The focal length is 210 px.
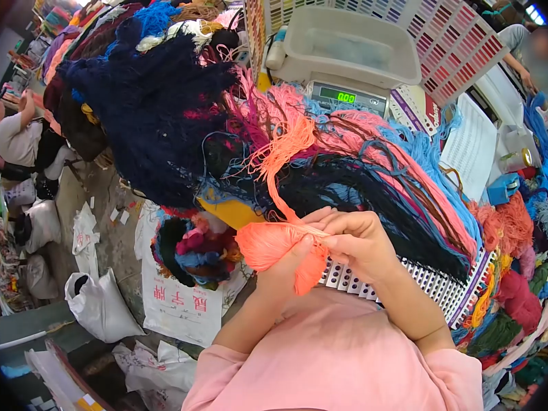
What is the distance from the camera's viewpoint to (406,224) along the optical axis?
347 mm

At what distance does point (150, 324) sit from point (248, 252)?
1.241 metres

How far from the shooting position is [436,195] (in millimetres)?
343

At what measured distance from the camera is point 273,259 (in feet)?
0.715

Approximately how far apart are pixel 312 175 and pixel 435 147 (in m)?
0.319

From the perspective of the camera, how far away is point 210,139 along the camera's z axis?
38.3cm

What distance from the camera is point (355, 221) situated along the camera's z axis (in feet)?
0.695

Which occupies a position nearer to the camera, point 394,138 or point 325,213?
point 325,213

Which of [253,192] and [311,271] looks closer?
[311,271]

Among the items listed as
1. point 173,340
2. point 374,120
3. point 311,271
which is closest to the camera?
point 311,271

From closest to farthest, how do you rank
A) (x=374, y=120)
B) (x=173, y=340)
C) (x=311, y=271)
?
1. (x=311, y=271)
2. (x=374, y=120)
3. (x=173, y=340)

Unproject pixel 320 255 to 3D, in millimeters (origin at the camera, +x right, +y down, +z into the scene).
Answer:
(56, 60, 244)

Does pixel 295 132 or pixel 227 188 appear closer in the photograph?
pixel 295 132

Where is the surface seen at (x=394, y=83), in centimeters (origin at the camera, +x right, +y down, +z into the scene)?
(24.0, -24.2, 31.9)

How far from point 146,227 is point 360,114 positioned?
118.9cm

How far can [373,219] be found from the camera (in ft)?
0.693

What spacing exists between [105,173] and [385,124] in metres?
1.574

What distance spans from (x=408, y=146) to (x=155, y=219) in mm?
1201

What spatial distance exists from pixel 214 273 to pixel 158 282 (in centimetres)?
45.3

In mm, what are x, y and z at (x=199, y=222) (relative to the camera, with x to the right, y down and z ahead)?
(-368, 87, 1004)

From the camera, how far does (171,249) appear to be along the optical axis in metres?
0.829

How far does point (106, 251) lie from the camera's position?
43.15 inches

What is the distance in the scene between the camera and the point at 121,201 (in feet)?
3.618
